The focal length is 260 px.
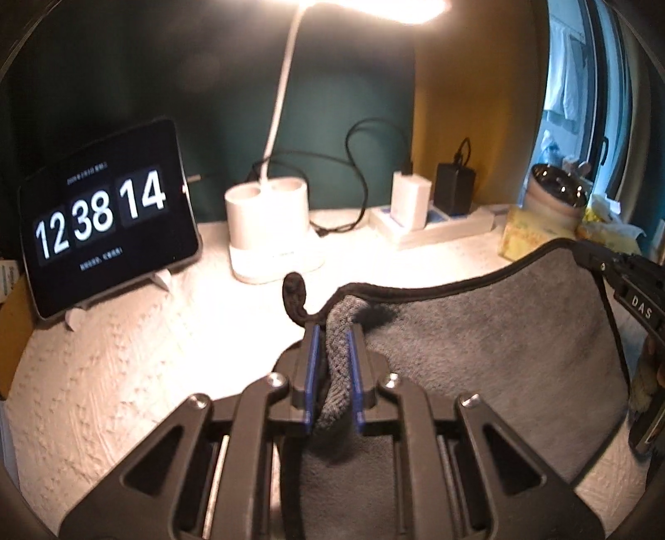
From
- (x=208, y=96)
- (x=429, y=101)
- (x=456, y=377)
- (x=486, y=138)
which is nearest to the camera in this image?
(x=456, y=377)

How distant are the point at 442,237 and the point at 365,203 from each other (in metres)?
0.11

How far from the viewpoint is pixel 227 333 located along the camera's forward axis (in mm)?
195

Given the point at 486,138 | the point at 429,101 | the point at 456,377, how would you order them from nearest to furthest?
the point at 456,377
the point at 429,101
the point at 486,138

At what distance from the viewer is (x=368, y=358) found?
92 mm

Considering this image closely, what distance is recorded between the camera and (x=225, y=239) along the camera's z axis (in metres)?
0.31

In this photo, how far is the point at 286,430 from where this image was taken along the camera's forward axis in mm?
65

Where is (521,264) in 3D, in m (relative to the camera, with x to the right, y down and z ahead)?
(0.174, -0.004, 0.183)

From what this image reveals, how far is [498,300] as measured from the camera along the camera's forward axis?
0.16 m

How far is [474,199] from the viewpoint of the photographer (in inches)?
15.00

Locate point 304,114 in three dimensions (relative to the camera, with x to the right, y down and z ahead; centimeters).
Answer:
(-2.9, -17.7, 25.3)

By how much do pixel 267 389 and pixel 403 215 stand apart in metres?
0.26

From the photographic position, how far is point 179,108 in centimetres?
22.2

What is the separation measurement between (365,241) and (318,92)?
19.0cm

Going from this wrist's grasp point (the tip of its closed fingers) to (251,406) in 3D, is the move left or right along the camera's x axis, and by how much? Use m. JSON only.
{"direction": "left", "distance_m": 0.023}

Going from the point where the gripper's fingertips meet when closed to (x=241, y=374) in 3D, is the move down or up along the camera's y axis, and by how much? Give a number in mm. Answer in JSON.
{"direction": "down", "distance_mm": 43}

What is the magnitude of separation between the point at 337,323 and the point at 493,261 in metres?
0.26

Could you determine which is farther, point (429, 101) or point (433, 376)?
point (429, 101)

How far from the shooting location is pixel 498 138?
0.29 meters

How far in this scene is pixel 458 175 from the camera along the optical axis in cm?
28.2

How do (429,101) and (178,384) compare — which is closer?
(178,384)

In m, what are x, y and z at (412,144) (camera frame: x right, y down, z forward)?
(0.119, -0.180, 0.325)

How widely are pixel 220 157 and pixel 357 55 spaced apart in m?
0.21

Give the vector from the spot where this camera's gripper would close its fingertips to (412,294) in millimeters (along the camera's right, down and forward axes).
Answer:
(52, -18, 23)

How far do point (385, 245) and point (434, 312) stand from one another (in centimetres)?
16.3

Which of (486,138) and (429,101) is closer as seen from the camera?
(429,101)

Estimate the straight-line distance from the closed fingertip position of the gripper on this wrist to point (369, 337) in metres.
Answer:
0.02
